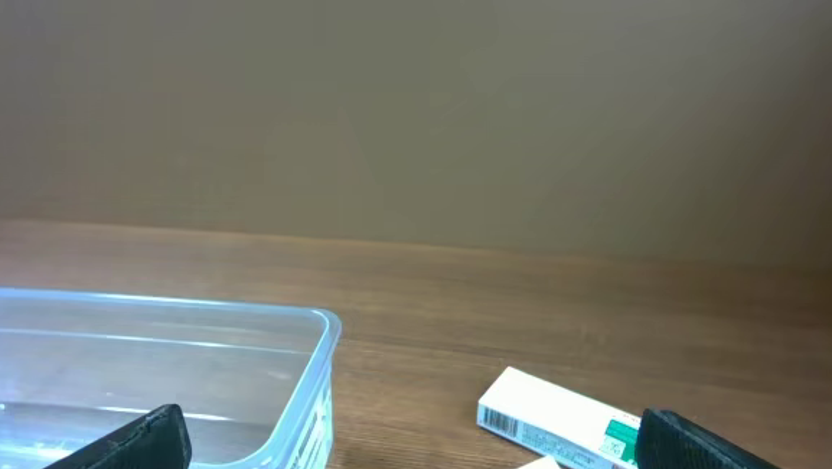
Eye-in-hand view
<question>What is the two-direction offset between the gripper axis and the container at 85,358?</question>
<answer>It's 244 mm left and 131 mm down in the gripper's frame.</answer>
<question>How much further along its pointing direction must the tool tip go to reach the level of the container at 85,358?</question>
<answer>The container at 85,358: 197 mm.</answer>
